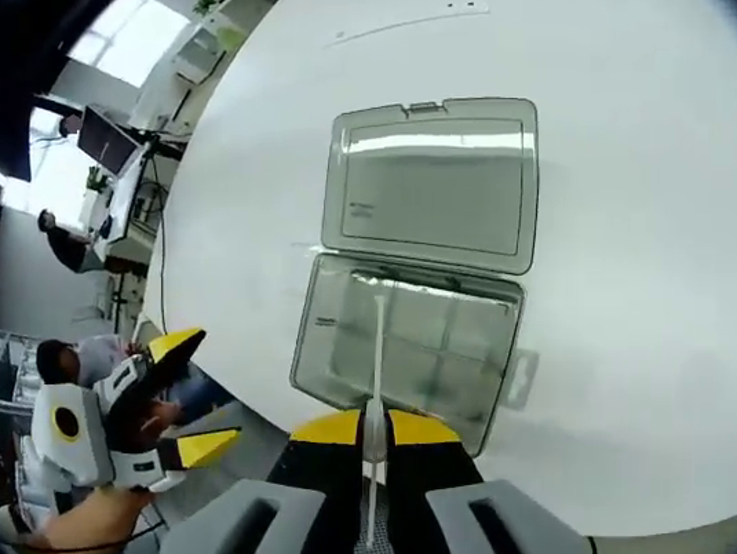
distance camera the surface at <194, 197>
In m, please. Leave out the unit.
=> 0.508
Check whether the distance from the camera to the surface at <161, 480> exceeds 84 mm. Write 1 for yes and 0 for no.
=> 1
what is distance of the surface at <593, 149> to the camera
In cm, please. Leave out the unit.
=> 17.7
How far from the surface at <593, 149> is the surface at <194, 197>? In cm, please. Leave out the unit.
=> 64.7
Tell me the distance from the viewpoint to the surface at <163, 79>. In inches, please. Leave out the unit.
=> 107.8
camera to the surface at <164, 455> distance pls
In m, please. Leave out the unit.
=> 0.132
